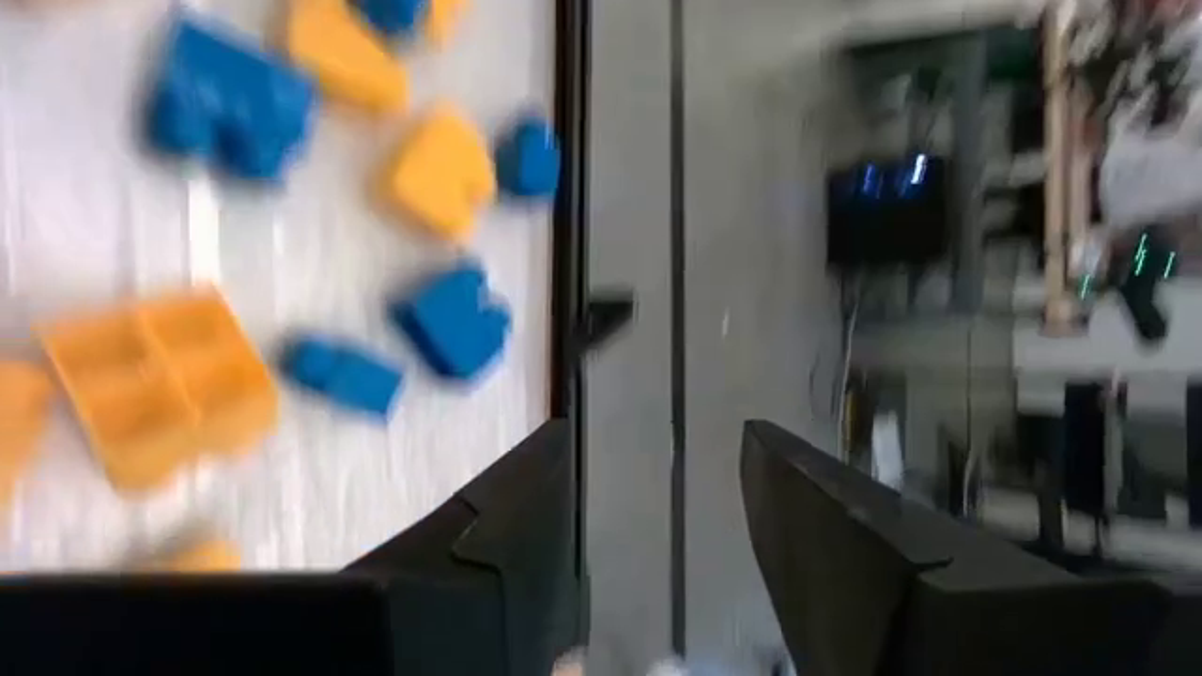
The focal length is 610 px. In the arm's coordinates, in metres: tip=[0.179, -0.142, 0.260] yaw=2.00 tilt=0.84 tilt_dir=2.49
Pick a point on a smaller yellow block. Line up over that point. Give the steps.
Smaller yellow block: at (440, 175)
Going straight down, the gripper lands at: (262, 378)
Gap right in the image ~ 0.100 m
Gap up in the image ~ 0.114 m
Image right, in the arm's axes = (cos(yaw), sin(yaw)) = (cos(2.00), sin(2.00)) = (-0.416, 0.909)
Image up, in the arm's axes = (-sin(yaw), cos(yaw)) = (-0.909, -0.416)
Move = gap right * image right + gap up * image up = 0.100 * (-0.416, 0.909) + 0.114 * (-0.909, -0.416) = (-0.145, 0.043) m
Goal = tip + move = (0.179, -0.142) + (-0.145, 0.043) = (0.034, -0.099) m
Distance to move = sqrt((-0.145)**2 + 0.043**2) = 0.151 m
Lined up before moving (within 0.02 m)? 0.151 >= 0.02, so no
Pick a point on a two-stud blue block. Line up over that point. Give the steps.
Two-stud blue block: at (327, 365)
Going straight down, the gripper lands at: (262, 378)
Gap right in the image ~ 0.037 m
Gap up in the image ~ 0.005 m
Image right, in the arm's axes = (cos(yaw), sin(yaw)) = (cos(2.00), sin(2.00)) = (-0.416, 0.909)
Image up, in the arm's axes = (-sin(yaw), cos(yaw)) = (-0.909, -0.416)
Move = gap right * image right + gap up * image up = 0.037 * (-0.416, 0.909) + 0.005 * (-0.909, -0.416) = (-0.020, 0.032) m
Goal = tip + move = (0.179, -0.142) + (-0.020, 0.032) = (0.159, -0.110) m
Distance to move = sqrt((-0.020)**2 + 0.032**2) = 0.038 m
Lined up before moving (within 0.02 m)? 0.038 >= 0.02, so no
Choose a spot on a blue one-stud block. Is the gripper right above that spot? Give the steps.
Blue one-stud block: at (453, 320)
Going straight down, the gripper lands at: (262, 378)
Gap right in the image ~ 0.110 m
Gap up in the image ~ 0.029 m
Image right, in the arm's axes = (cos(yaw), sin(yaw)) = (cos(2.00), sin(2.00)) = (-0.416, 0.909)
Image up, in the arm's axes = (-sin(yaw), cos(yaw)) = (-0.909, -0.416)
Move = gap right * image right + gap up * image up = 0.110 * (-0.416, 0.909) + 0.029 * (-0.909, -0.416) = (-0.072, 0.088) m
Goal = tip + move = (0.179, -0.142) + (-0.072, 0.088) = (0.107, -0.054) m
Distance to move = sqrt((-0.072)**2 + 0.088**2) = 0.114 m
Lined up (within 0.02 m)? 0.114 >= 0.02, so no
